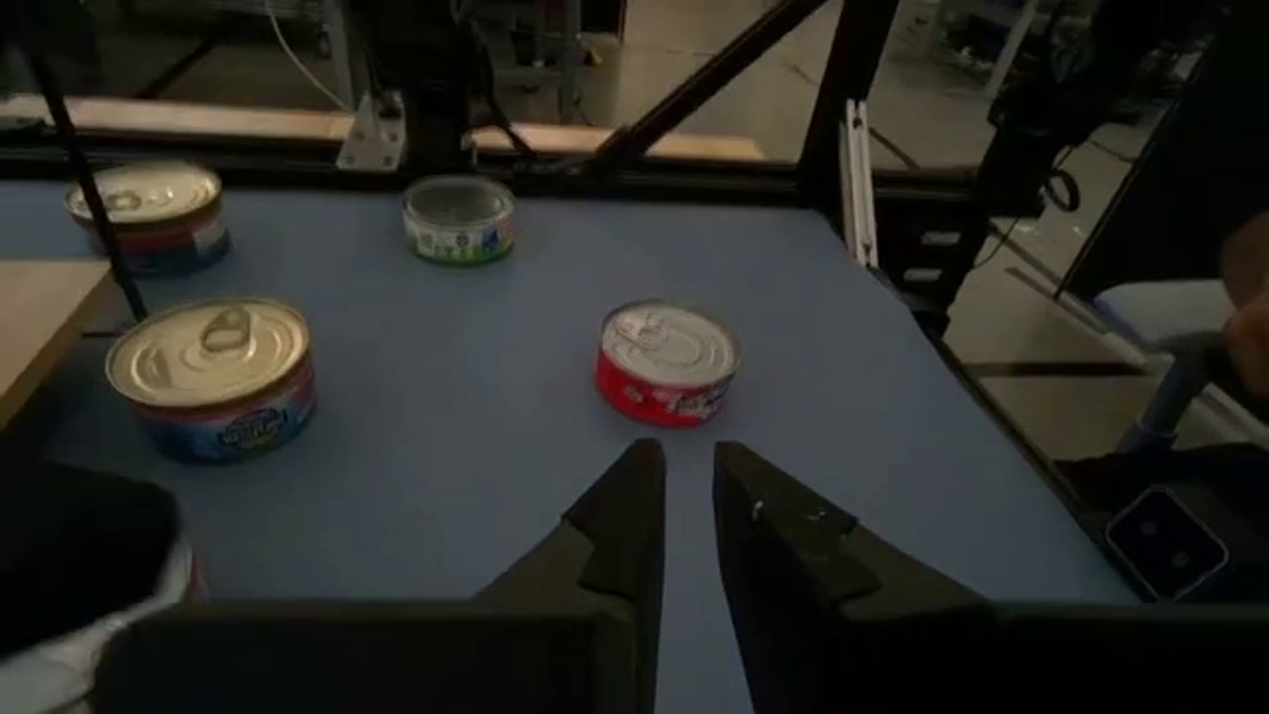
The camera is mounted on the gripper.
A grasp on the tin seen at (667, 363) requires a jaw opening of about 8 centimeters.
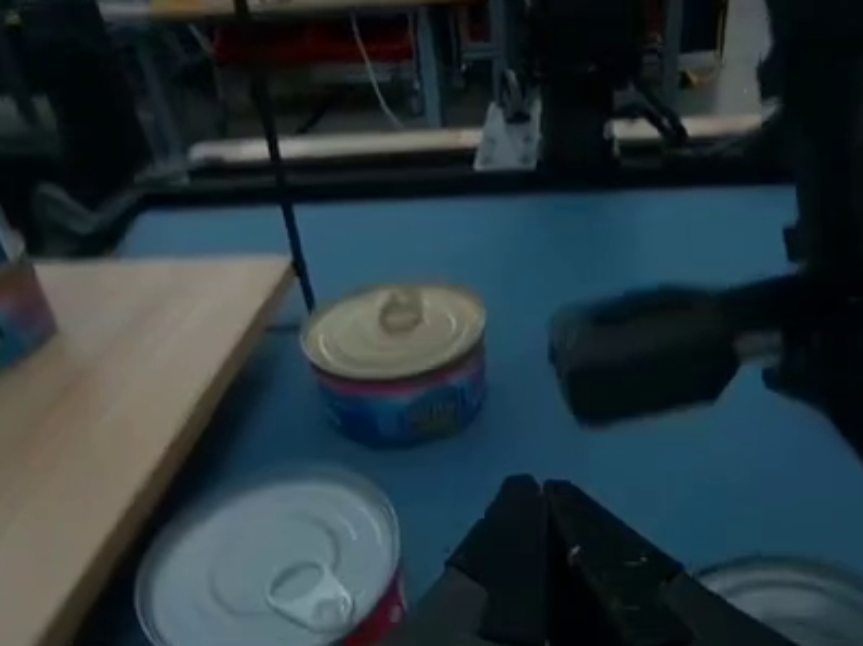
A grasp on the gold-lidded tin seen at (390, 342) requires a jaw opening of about 7 centimeters.
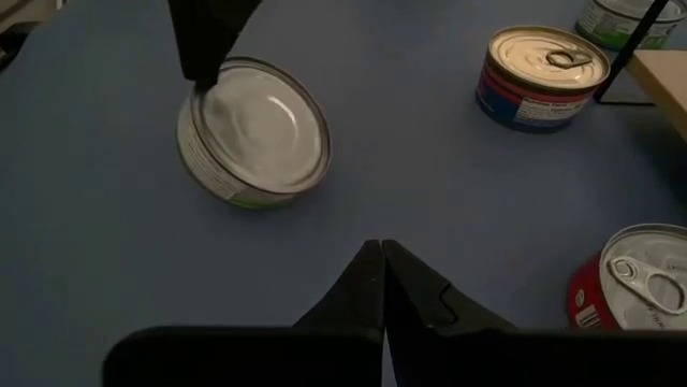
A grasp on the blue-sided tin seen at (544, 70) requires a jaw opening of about 8 centimeters.
